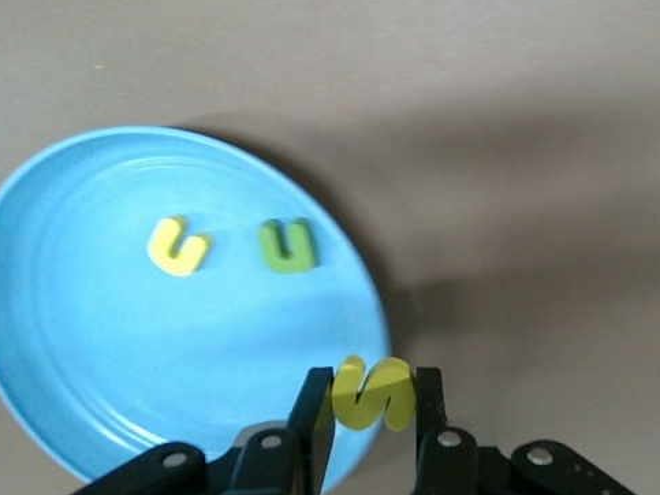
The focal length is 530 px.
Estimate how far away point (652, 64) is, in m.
0.20
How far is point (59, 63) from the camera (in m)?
0.24
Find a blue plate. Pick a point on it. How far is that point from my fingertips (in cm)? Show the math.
Where the fingertips would meet: at (372, 397), depth ~ 16.4 cm
Blue plate: at (118, 356), depth ~ 26.7 cm
Ahead = object depth - fingertip depth = 26.7 - 16.4 = 10.3 cm
Right of the fingertips ~ -13.6 cm
Down from the fingertips ~ 1.8 cm
Total distance = sqrt(ahead**2 + right**2 + down**2) = sqrt(10.3**2 + (-13.6)**2 + 1.8**2) = 17.2 cm
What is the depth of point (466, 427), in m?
0.25
